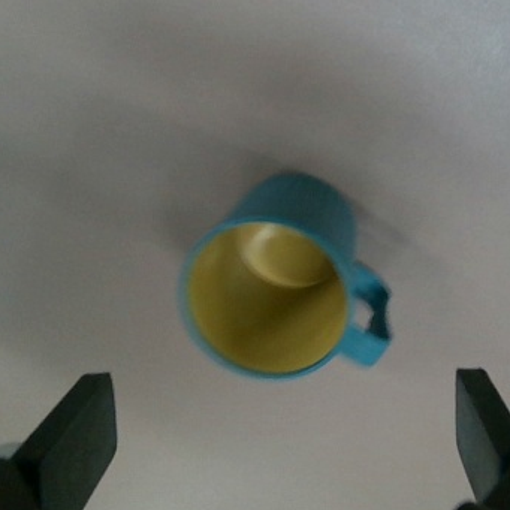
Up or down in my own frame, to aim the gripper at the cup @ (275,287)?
Move the gripper down.
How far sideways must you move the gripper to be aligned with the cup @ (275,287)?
My estimate is 1.6 cm to the left.
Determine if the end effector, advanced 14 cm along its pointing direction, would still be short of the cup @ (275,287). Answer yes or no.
Yes.
